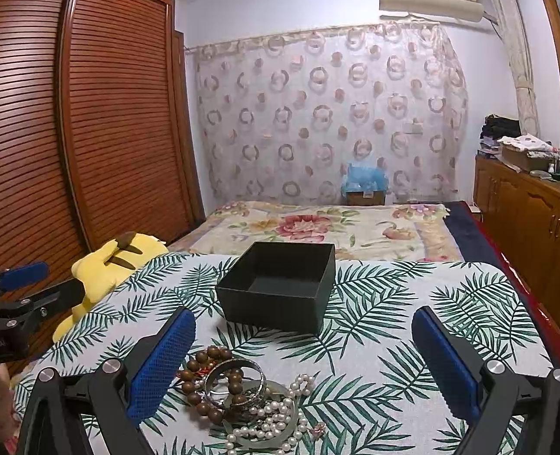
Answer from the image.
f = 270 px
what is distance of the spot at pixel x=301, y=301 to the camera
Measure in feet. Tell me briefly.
0.9 feet or so.
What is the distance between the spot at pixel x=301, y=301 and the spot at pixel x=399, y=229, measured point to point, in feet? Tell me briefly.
It comes to 3.4 feet.
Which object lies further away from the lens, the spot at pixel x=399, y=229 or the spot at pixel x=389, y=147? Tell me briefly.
The spot at pixel x=389, y=147 sits farther back.
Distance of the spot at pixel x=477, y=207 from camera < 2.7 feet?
no
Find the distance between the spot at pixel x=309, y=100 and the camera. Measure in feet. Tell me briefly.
The spot at pixel x=309, y=100 sits about 6.5 feet away.
